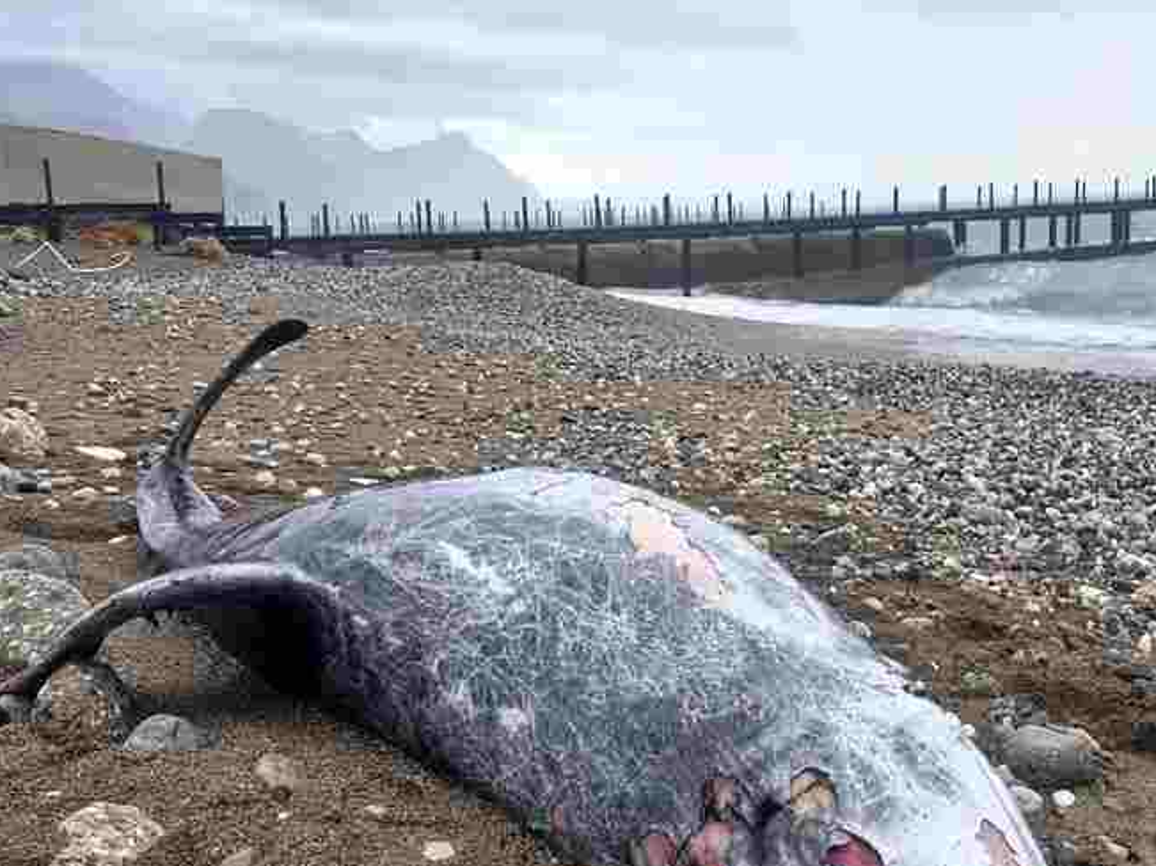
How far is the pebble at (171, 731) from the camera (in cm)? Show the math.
Endpoints: (123, 740), (208, 734)
Actual size: about 24.6 cm
Size in pixels = sqrt((208 - 123)^2 + (740 - 734)^2) = 85 px
Focal length: about 1210 px
Distance = focal length * actual size / size in pixels = 1210 * 24.6 / 85 = 350.2 cm
